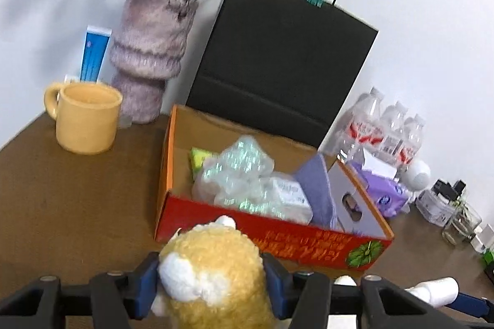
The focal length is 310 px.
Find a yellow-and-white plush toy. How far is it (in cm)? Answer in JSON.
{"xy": [215, 300], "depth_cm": 11.4}
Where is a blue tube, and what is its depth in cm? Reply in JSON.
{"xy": [98, 38], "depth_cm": 47.7}
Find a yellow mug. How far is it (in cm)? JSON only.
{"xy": [84, 111], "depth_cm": 38.2}
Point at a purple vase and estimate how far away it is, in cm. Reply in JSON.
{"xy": [148, 48], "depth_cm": 45.6}
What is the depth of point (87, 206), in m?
0.342
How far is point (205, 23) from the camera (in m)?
0.542
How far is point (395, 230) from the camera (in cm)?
57.5
